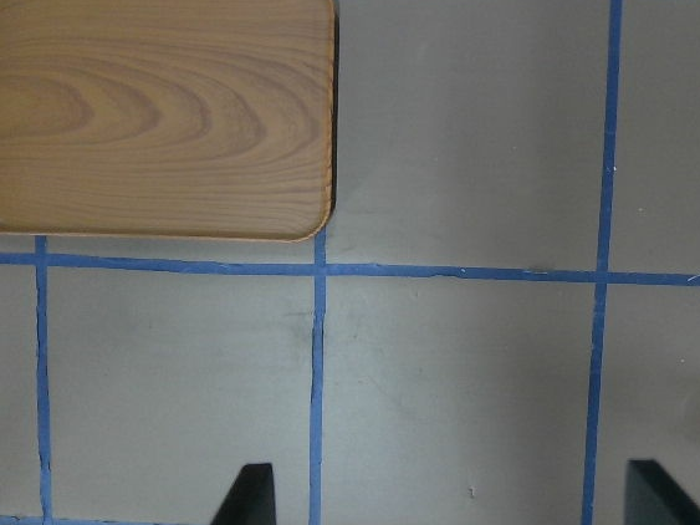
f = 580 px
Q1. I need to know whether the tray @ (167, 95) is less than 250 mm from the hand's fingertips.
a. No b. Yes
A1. a

